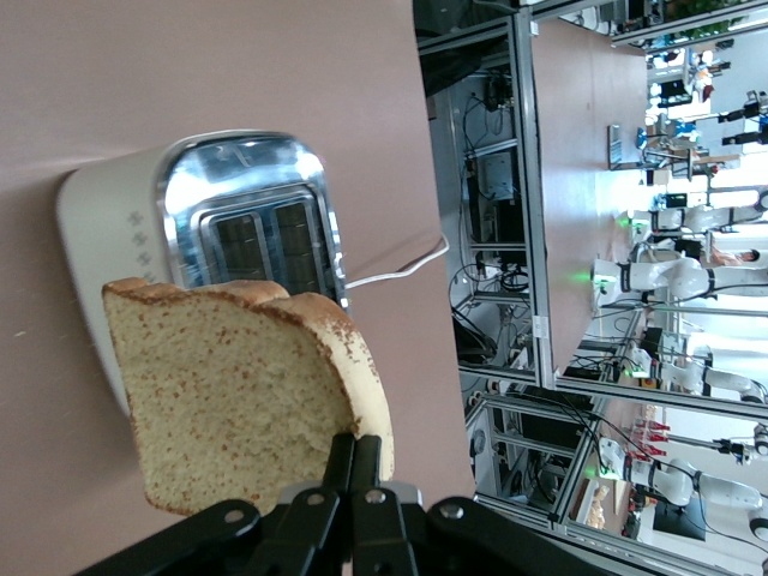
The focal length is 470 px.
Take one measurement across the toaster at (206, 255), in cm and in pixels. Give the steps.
Real span ≈ 22.4 cm
Edges: (78, 298), (332, 213)
Apparent span = √((332 − 78)² + (298 − 213)²) = 268 px
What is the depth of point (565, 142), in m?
1.595
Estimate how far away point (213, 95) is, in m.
0.496
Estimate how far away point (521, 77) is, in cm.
132.3
